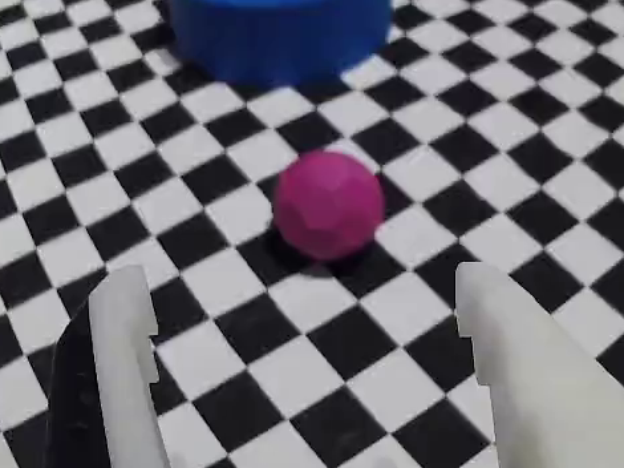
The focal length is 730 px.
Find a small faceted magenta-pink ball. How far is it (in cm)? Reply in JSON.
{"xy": [329, 198], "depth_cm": 20.8}
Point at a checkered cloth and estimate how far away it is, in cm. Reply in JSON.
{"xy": [556, 118], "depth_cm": 27.8}
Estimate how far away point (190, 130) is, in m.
0.27
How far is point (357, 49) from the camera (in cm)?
29.2
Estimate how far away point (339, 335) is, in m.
0.21
